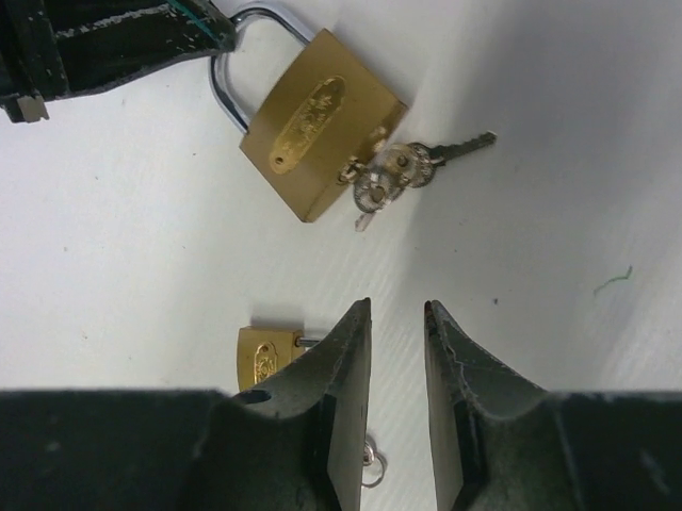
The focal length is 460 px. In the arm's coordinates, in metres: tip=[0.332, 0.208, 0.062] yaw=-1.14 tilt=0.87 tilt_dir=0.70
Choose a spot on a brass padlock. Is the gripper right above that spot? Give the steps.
Brass padlock: at (323, 122)
Going straight down, the gripper lands at: (436, 288)
Gap right in the image ≈ -0.043 m
Gap up in the image ≈ 0.071 m
Image right, in the arm's axes = (cos(yaw), sin(yaw)) = (cos(-1.14), sin(-1.14)) = (0.418, -0.909)
Image up, in the arm's axes = (-sin(yaw), cos(yaw)) = (0.909, 0.418)
Move = gap right * image right + gap up * image up = -0.043 * (0.418, -0.909) + 0.071 * (0.909, 0.418) = (0.047, 0.069) m
Target = tip + move = (0.332, 0.208) + (0.047, 0.069) = (0.379, 0.277) m
Distance to move = sqrt(0.047^2 + 0.069^2) = 0.083 m
Lined up (within 0.02 m)? 0.083 >= 0.02, so no
